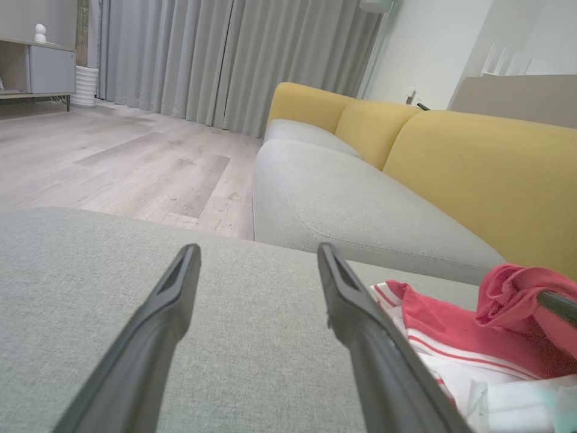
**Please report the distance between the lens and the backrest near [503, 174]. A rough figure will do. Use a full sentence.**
The camera is separated from the backrest near [503, 174] by 35 inches.

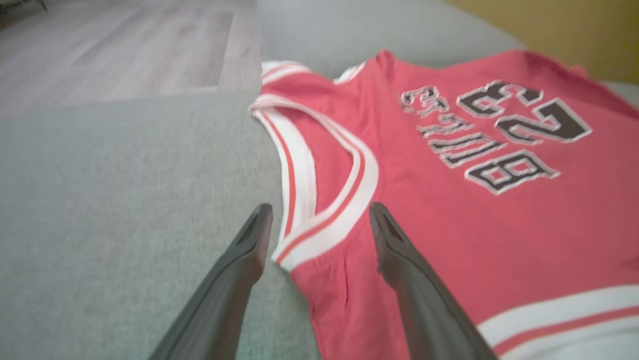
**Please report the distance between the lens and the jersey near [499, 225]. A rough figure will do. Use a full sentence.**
The camera is separated from the jersey near [499, 225] by 5 inches.

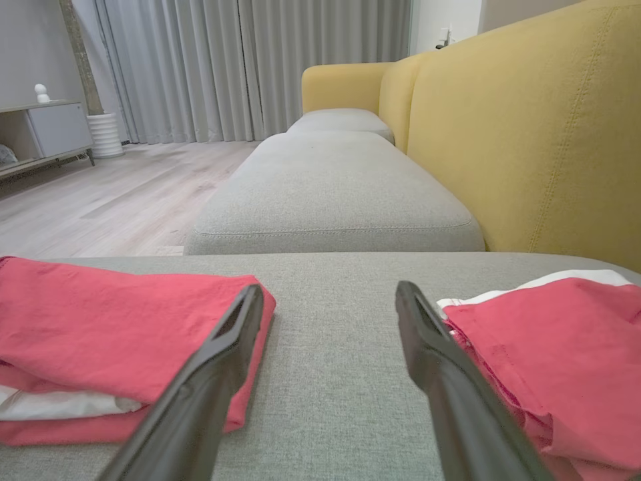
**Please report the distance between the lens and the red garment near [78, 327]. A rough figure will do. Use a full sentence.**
The camera is separated from the red garment near [78, 327] by 8 inches.

